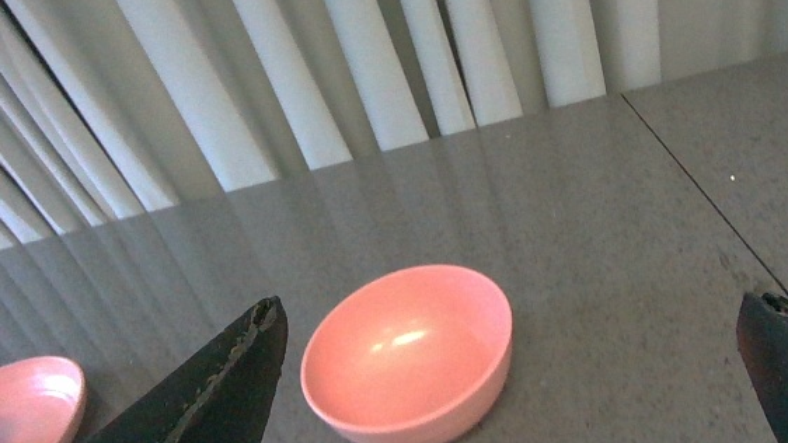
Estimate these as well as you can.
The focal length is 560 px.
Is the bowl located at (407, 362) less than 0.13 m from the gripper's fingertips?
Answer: Nope.
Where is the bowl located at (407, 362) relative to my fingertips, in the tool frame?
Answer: Left by 0.038 m; down by 0.235 m; forward by 0.200 m.
